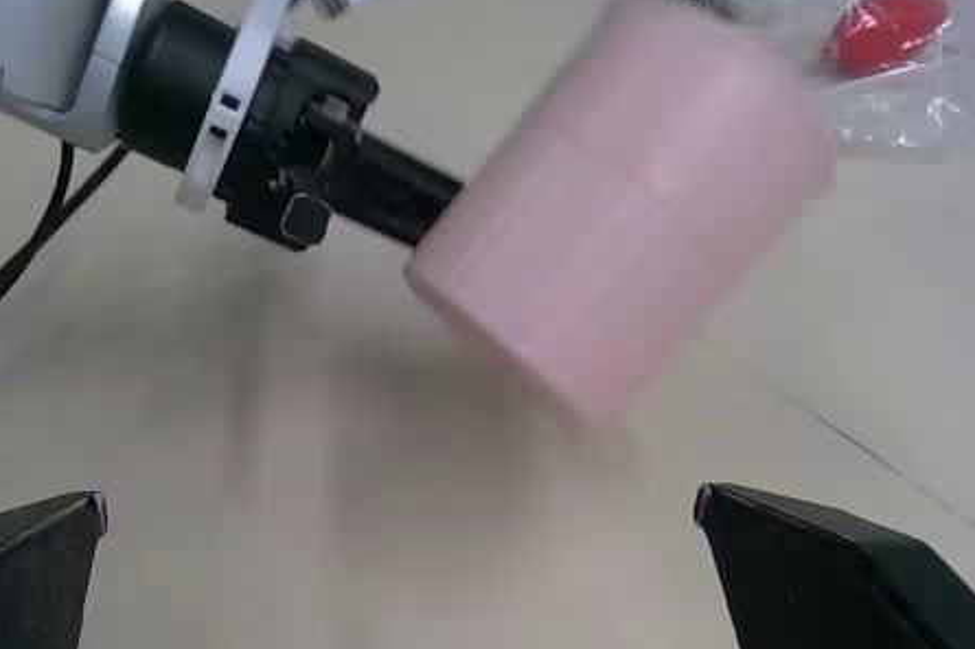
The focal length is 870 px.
Do you know how wide the mug is?
Answer:
~3.6 in
